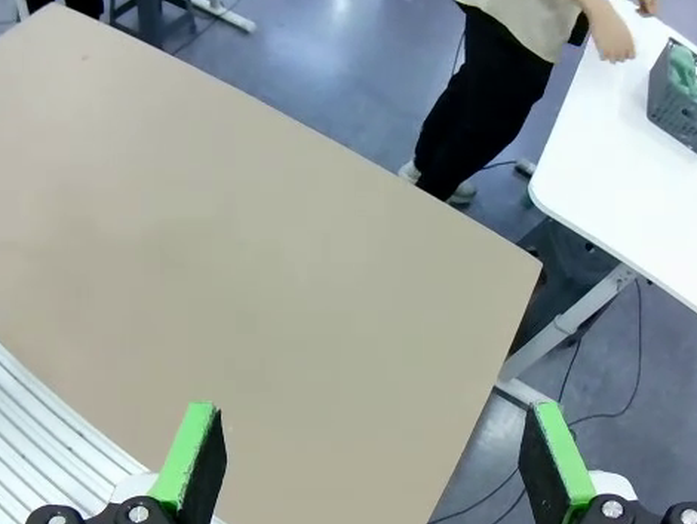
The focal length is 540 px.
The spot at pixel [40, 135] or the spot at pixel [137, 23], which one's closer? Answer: The spot at pixel [40, 135]
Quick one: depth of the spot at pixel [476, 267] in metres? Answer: About 0.832m
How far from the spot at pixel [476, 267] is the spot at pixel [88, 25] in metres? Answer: About 0.927m
